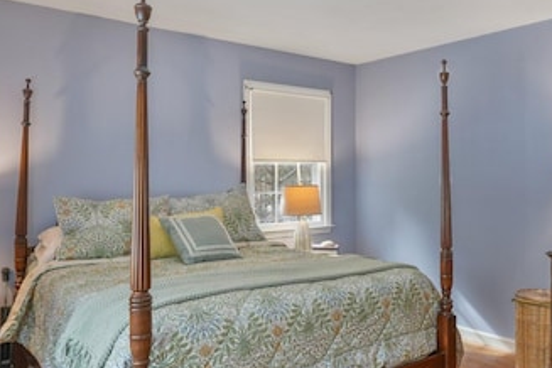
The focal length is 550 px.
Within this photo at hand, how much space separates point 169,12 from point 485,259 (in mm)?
2948

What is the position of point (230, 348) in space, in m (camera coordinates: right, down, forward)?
(-0.16, 0.62, 2.12)

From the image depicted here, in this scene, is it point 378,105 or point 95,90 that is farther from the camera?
point 378,105

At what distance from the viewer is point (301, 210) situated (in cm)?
454

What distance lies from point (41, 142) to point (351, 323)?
8.38 feet

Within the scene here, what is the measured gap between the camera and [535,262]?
3743mm

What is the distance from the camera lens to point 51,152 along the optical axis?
3994mm

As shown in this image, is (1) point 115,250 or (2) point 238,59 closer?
(1) point 115,250

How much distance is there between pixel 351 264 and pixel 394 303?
0.39 metres

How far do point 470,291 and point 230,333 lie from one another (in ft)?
9.10

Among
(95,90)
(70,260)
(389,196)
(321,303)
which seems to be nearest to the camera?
(321,303)

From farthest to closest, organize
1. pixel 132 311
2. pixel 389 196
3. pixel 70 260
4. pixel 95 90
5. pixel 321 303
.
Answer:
pixel 389 196
pixel 95 90
pixel 70 260
pixel 321 303
pixel 132 311

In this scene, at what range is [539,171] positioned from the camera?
3.71 metres

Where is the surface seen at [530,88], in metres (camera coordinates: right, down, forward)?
(1.87, -0.70, 3.77)

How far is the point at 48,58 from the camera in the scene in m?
3.97

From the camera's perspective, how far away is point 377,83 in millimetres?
5130

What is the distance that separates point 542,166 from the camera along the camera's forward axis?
3.69 metres

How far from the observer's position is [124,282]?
2.75 meters

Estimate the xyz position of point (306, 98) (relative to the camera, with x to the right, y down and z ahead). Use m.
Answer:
(0.30, -0.78, 5.07)

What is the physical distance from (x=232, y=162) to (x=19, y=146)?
58.4 inches

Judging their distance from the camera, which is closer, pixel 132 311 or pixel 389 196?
pixel 132 311

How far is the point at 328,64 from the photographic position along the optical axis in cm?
522

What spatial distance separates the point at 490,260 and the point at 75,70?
3.31 m
